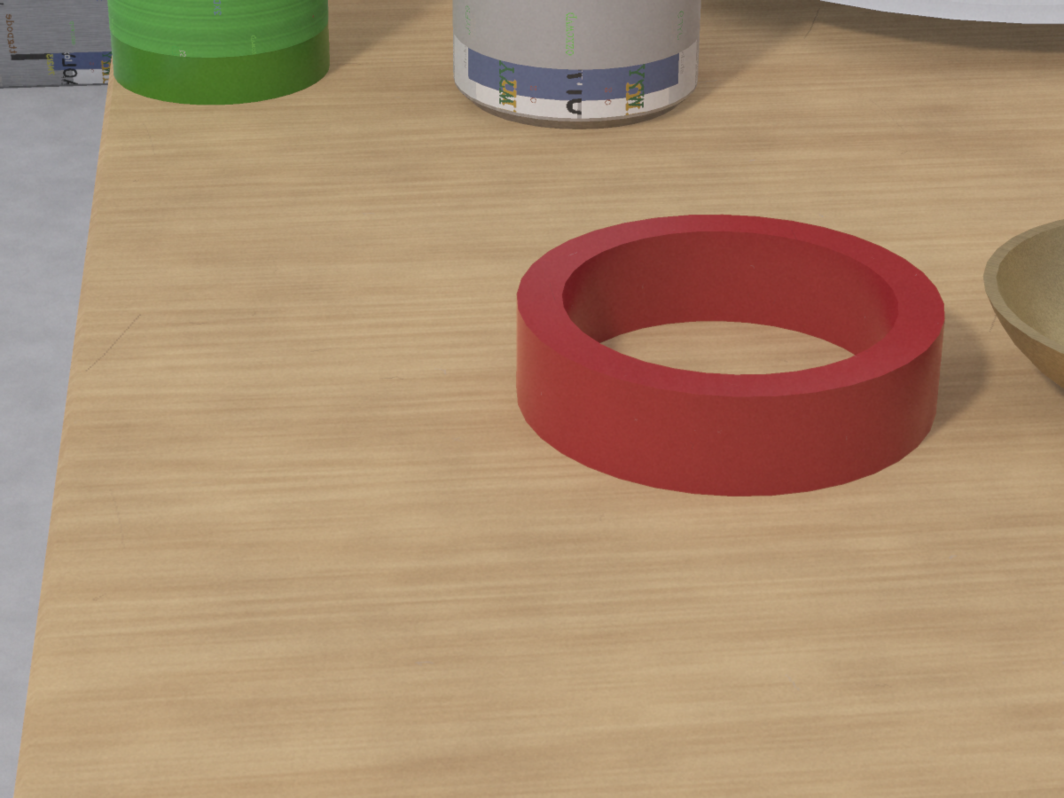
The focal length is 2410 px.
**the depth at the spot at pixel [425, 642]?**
Estimated at 46.4 centimetres.

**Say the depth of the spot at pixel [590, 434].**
Maybe 52.2 centimetres.

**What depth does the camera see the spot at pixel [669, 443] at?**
Depth: 51.2 centimetres.

